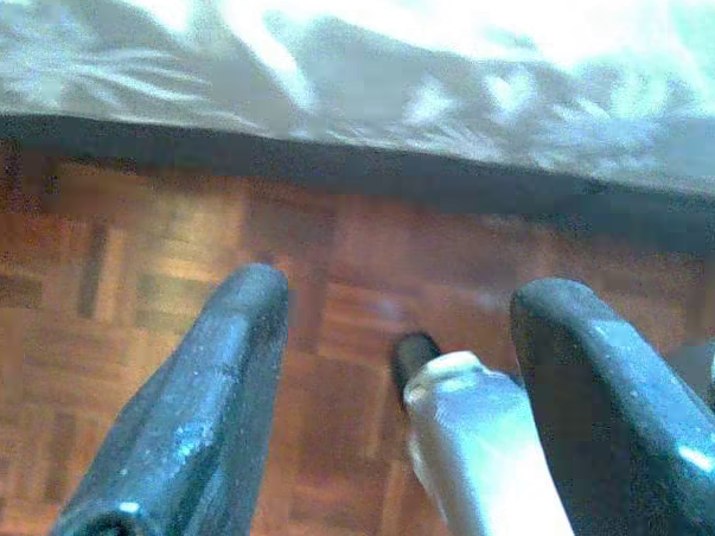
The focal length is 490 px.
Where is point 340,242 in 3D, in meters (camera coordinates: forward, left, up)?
(0.667, 0.023, 0.035)

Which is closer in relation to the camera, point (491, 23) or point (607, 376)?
point (607, 376)

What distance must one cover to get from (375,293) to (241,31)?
0.462 metres

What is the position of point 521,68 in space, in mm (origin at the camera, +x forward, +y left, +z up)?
(247, -86, 105)

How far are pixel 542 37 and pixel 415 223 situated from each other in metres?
0.438

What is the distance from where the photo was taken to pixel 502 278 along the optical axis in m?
0.670

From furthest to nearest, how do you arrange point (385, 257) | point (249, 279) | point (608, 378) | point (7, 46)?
point (385, 257)
point (7, 46)
point (249, 279)
point (608, 378)

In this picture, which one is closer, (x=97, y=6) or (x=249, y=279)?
(x=249, y=279)

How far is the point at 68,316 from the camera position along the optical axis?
66.2cm

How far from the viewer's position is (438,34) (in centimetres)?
23.7

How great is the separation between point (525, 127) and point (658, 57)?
7.9 centimetres

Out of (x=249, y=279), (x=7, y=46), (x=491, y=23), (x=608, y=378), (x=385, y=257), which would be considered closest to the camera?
(x=608, y=378)

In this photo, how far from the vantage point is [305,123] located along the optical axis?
0.321 metres

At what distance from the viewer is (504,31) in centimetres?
23.2

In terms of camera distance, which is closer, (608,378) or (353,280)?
(608,378)

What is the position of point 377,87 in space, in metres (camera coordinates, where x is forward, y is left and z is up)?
(0.274, -0.012, 0.105)

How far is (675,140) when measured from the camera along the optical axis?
289mm

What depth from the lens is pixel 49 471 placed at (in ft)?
2.167

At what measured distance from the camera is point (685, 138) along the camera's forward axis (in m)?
0.284

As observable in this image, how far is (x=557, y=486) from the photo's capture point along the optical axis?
0.275ft

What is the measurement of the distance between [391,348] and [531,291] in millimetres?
584

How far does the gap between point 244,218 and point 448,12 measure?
19.03 inches
